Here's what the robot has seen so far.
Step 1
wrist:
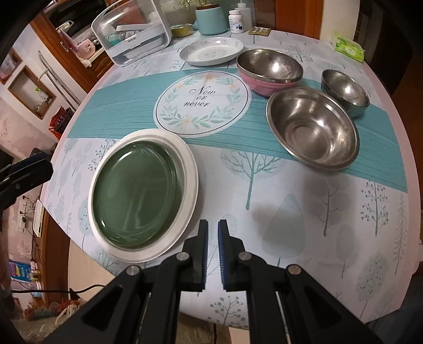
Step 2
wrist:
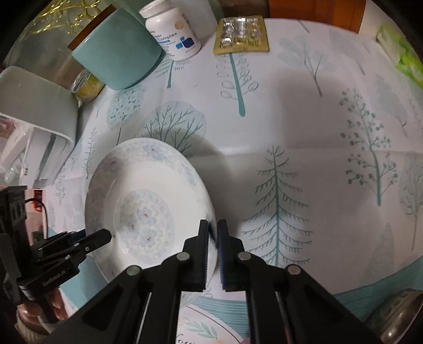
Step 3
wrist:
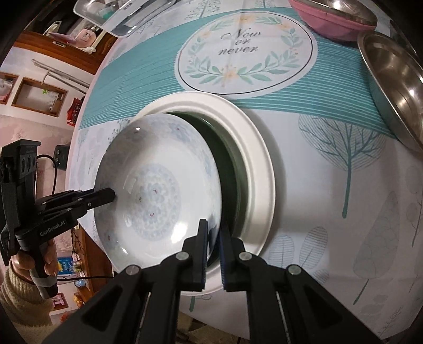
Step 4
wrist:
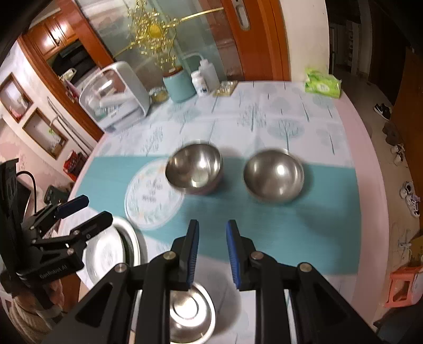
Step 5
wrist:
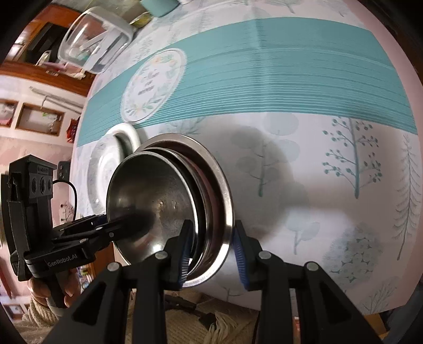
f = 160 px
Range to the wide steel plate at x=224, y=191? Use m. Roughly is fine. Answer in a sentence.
The wide steel plate at x=224, y=191 lies at roughly 0.11 meters from the camera.
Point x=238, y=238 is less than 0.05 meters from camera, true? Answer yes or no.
No.
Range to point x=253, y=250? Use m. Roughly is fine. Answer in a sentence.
Seen from the camera, point x=253, y=250 lies at a depth of 0.08 meters.
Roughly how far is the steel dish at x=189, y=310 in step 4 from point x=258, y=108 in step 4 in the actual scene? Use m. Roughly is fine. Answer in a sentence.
Going straight from the steel dish at x=189, y=310 in step 4 to point x=258, y=108 in step 4 covers 0.54 meters.
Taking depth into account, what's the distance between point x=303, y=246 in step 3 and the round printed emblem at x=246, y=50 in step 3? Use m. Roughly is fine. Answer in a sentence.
Measured point to point, point x=303, y=246 in step 3 and the round printed emblem at x=246, y=50 in step 3 are 0.22 meters apart.
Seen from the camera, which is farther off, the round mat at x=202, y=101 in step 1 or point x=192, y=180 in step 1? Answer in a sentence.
Given the round mat at x=202, y=101 in step 1 and point x=192, y=180 in step 1, the farther one from the lens is the round mat at x=202, y=101 in step 1.
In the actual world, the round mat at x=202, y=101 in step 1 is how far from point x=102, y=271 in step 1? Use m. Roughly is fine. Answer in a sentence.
The vector from the round mat at x=202, y=101 in step 1 to point x=102, y=271 in step 1 has a length of 0.38 meters.
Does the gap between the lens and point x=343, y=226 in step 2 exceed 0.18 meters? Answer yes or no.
No.
